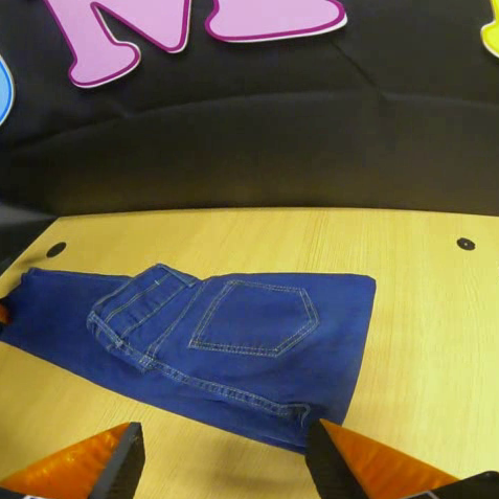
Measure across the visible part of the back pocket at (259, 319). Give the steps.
Actual span ≈ 13.1 cm
Opposite edges: (204, 313), (317, 326)
Span in the image = √((317 - 204)² + (326 - 313)²) = 114 px
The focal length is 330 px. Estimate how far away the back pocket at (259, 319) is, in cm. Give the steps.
Depth = focal length × actual span / span in the image = 330 × 13.1 / 114 = 37.9 cm
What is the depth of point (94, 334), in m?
0.409
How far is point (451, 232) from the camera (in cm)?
39.0
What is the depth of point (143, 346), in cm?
37.7
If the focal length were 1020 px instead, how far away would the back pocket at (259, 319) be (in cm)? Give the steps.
Depth = focal length × actual span / span in the image = 1020 × 13.1 / 114 = 117.2 cm
